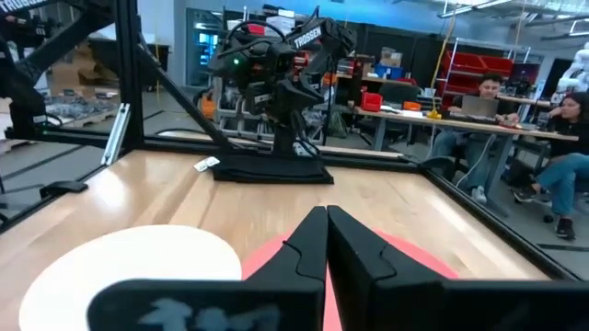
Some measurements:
Input: Does the spot at pixel 127,36 fall at a range of less than 300 mm from the camera? (Y/N)
Output: N
Input: Does the spot at pixel 28,246 fall at a range of less than 200 mm from the camera? (Y/N)
Output: N
Input: Does the spot at pixel 506,28 fall at a range of less than 2000 mm from the camera? (Y/N)
Output: N
Input: Does the spot at pixel 388,188 fall at a range of less than 1500 mm from the camera? (Y/N)
Output: Y
Input: Does the spot at pixel 482,44 fall at a range of less than 2000 mm from the camera? (Y/N)
Output: N
Input: Does the spot at pixel 80,103 fall at a range of less than 1500 mm from the camera? (Y/N)
Output: N
